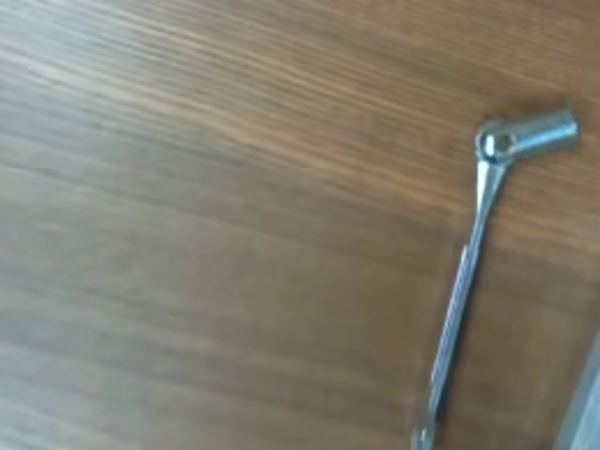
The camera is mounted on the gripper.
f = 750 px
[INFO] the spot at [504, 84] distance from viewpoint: 0.278 meters
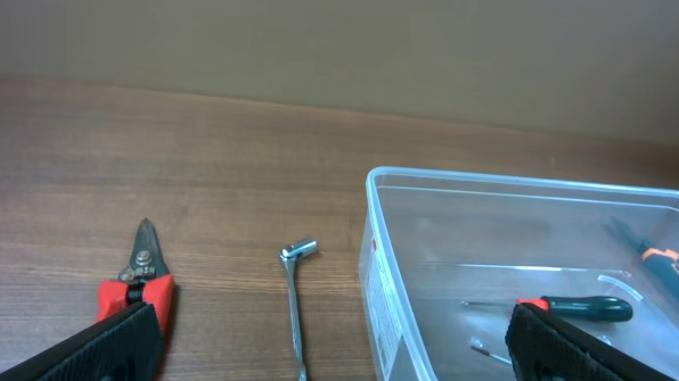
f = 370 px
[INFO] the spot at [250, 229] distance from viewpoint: 0.354 meters
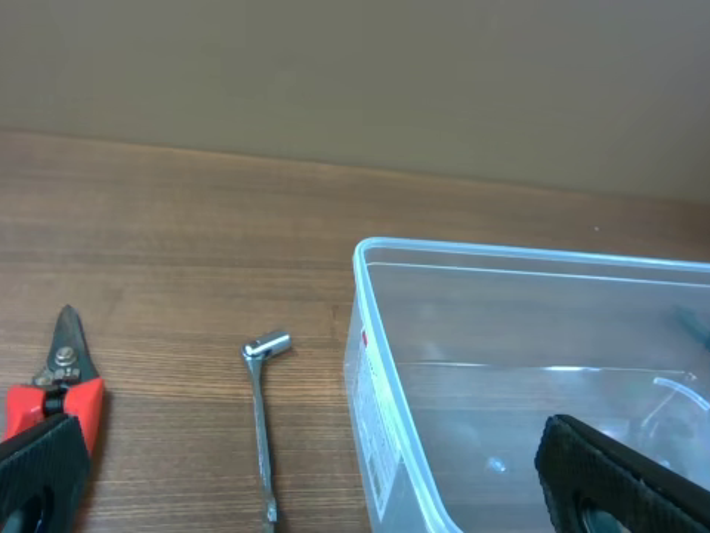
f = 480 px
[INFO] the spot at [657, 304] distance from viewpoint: 0.358 meters
